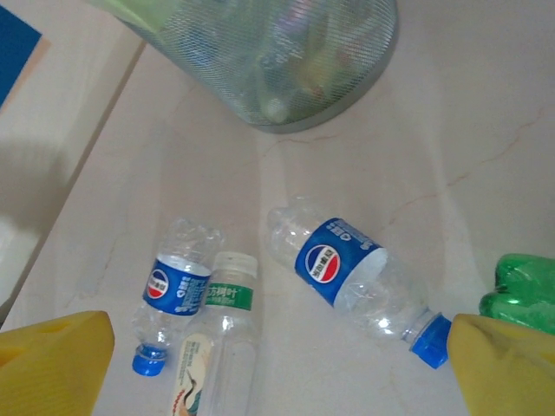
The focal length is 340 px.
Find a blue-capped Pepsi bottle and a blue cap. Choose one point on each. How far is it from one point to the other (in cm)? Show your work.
Blue-capped Pepsi bottle: pixel (189, 246), depth ≈ 31.4 cm
Blue cap: pixel (149, 360), depth ≈ 32.6 cm
Difference across the image ≈ 11.9 cm
Depth difference = 32.6 - 31.4 = 1.2 cm
Straight-line distance = √(difference across the image² + depth difference²) = √(11.9² + 1.2²) = 12.0 cm
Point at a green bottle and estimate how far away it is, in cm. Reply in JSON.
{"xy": [523, 298], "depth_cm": 17.6}
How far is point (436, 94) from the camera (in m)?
0.301
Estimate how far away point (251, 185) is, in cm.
37.7
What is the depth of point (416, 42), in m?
0.331
